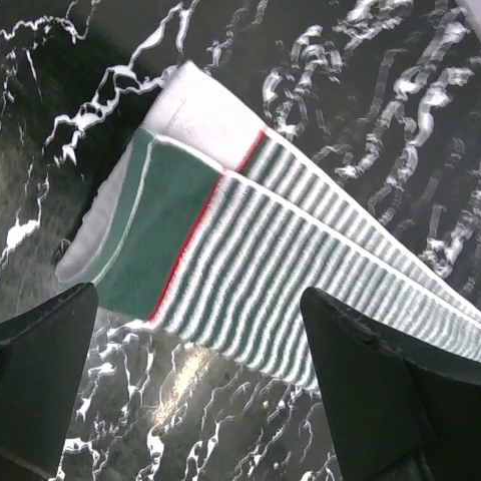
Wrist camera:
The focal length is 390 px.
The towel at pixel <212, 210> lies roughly 0.190 metres from the fingertips.
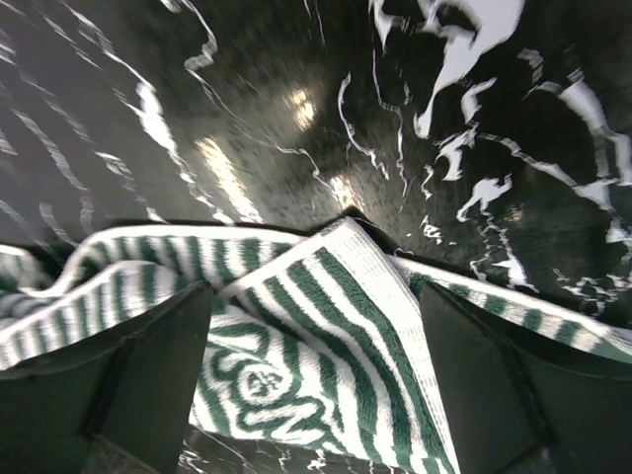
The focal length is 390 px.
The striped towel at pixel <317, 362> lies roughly 0.064 metres from the fingertips.
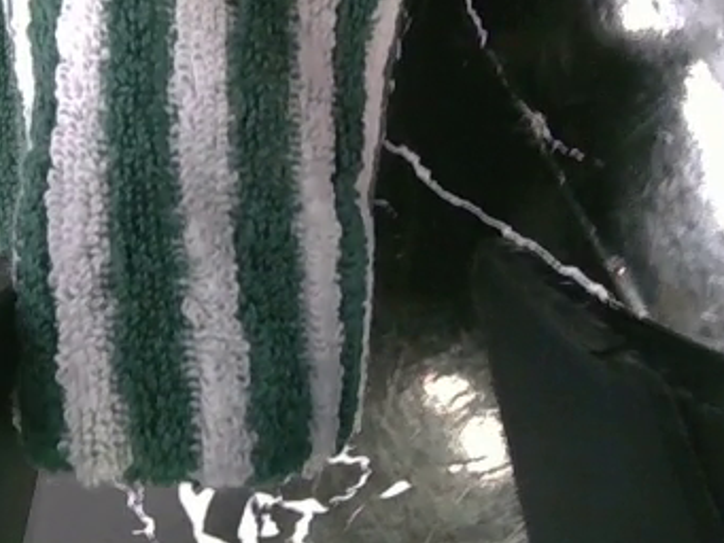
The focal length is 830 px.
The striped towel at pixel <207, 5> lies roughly 0.058 metres from the fingertips.
